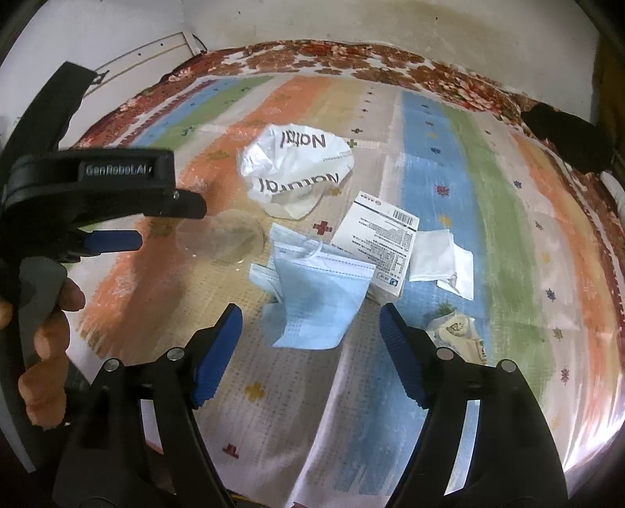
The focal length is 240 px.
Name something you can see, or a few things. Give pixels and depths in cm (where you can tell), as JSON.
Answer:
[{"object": "stained plaster wall", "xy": [351, 23]}, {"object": "crumpled shopping bag", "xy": [296, 172], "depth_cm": 23.5}]

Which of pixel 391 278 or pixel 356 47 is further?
pixel 356 47

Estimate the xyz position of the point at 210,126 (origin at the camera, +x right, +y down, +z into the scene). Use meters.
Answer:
(-0.204, -0.248, 0.417)

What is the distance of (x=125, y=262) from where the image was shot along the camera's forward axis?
22.9 centimetres

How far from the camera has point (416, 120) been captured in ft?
1.388

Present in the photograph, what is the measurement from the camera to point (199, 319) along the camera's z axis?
0.629 feet

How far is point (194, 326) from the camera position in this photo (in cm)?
18.7

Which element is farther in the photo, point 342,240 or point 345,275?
point 342,240

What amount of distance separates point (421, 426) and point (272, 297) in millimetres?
168

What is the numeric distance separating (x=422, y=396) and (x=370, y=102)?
567mm

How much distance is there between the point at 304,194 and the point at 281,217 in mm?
36

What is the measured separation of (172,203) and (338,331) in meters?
0.138

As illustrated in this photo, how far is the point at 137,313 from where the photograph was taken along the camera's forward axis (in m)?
0.192

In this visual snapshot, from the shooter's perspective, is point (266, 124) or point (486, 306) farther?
point (266, 124)

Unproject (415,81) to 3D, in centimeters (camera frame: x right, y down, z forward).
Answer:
(35.4, -56.0, 60.9)

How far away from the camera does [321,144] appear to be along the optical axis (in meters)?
0.255

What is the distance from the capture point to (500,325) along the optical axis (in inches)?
7.06

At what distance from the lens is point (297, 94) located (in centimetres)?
50.1
